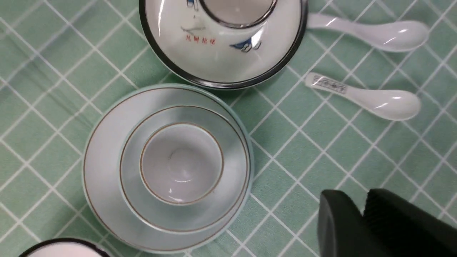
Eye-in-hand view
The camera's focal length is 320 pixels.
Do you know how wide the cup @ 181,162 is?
2.8 inches
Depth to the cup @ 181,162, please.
12.1 inches
